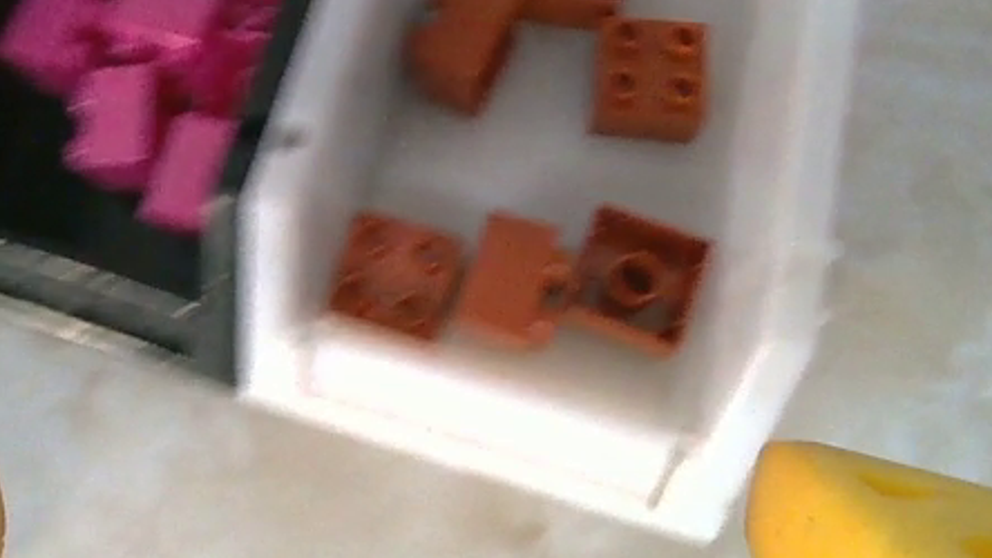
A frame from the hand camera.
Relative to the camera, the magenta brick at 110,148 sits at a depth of 25.6 centimeters.
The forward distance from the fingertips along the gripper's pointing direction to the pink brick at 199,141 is 16.1 centimeters.
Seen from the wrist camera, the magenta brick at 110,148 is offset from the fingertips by 7.6 centimeters left.
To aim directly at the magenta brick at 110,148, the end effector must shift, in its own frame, down.
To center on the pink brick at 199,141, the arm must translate left.
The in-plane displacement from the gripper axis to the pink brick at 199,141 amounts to 4.9 centimeters left and 3.4 centimeters down.
